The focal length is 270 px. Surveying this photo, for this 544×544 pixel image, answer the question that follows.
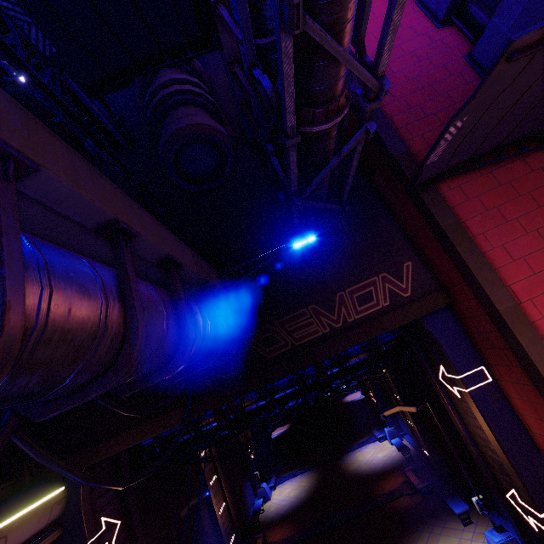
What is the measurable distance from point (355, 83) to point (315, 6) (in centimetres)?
591

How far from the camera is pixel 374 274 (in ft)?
30.8

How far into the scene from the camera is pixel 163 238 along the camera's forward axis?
4.83m

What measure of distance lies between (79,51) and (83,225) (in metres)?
7.05

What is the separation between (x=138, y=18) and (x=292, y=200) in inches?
241

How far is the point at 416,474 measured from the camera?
1672 cm

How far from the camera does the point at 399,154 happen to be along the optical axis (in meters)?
8.12

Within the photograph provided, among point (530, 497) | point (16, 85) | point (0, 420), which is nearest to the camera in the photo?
point (0, 420)

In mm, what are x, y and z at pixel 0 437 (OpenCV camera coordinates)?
(-3032, 1846, 3037)

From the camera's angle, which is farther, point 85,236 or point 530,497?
point 530,497

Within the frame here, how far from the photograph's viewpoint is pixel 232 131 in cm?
1152

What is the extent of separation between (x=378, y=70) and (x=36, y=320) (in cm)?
655

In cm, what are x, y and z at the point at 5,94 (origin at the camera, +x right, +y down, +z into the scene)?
(-234, -156, 239)

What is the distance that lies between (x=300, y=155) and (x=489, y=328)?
7.13 m

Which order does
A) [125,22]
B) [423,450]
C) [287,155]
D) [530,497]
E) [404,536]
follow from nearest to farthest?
[287,155]
[125,22]
[530,497]
[404,536]
[423,450]

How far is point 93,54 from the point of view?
7.36 meters

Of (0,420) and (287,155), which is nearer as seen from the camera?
(0,420)

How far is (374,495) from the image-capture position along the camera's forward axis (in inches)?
662

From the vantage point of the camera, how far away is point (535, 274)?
701 centimetres

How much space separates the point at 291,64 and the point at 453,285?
24.9ft

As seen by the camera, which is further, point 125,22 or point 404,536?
point 404,536

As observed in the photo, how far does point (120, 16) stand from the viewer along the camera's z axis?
22.6 feet

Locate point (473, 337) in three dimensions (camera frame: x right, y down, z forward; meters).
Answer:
(6.32, 2.06, 8.52)
